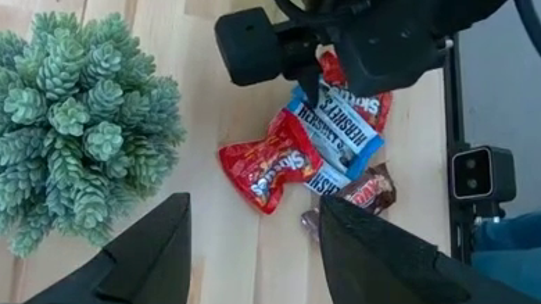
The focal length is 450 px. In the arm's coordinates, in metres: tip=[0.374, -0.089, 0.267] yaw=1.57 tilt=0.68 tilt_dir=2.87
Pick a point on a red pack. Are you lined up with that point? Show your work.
Red pack: at (278, 160)
Going straight down, the gripper lands at: (157, 257)
Error right in the image: about 0.095 m
Error up in the image: about 0.079 m
Image right, in the arm's axes = (cos(yaw), sin(yaw)) = (cos(1.57), sin(1.57)) = (0.001, 1.000)
Image up, in the arm's axes = (-sin(yaw), cos(yaw)) = (-1.000, 0.001)
Move = error right * image right + error up * image up = 0.095 * (0.001, 1.000) + 0.079 * (-1.000, 0.001) = (-0.079, 0.095) m
New position = tip + move = (0.374, -0.089) + (-0.079, 0.095) = (0.295, 0.006) m
Distance to move = sqrt((-0.079)^2 + 0.095^2) = 0.124 m
Lined up (within 0.02 m)? 0.124 >= 0.02, so no
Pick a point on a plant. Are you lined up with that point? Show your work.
Plant: at (65, 132)
Going straight down, the gripper lands at: (157, 257)
Error right in the image: about -0.063 m
Error up in the image: about 0.059 m
Image right, in the arm's axes = (cos(yaw), sin(yaw)) = (cos(1.57), sin(1.57)) = (0.001, 1.000)
Image up, in the arm's axes = (-sin(yaw), cos(yaw)) = (-1.000, 0.001)
Move = error right * image right + error up * image up = -0.063 * (0.001, 1.000) + 0.059 * (-1.000, 0.001) = (-0.059, -0.063) m
New position = tip + move = (0.374, -0.089) + (-0.059, -0.063) = (0.315, -0.152) m
Distance to move = sqrt((-0.059)^2 + (-0.063)^2) = 0.086 m
Lined up (within 0.02 m)? 0.086 >= 0.02, so no
